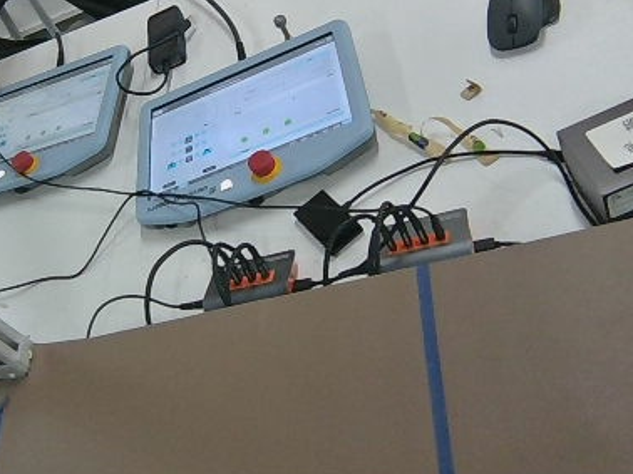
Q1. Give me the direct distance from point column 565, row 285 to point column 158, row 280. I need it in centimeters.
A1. around 45.7 cm

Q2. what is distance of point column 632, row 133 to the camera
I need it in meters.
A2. around 0.649 m

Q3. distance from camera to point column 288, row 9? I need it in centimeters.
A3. around 104.3 cm

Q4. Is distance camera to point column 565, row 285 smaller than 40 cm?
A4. no

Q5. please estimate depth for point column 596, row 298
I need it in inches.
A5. around 21.5 in

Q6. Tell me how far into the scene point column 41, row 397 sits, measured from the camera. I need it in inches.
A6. around 27.0 in

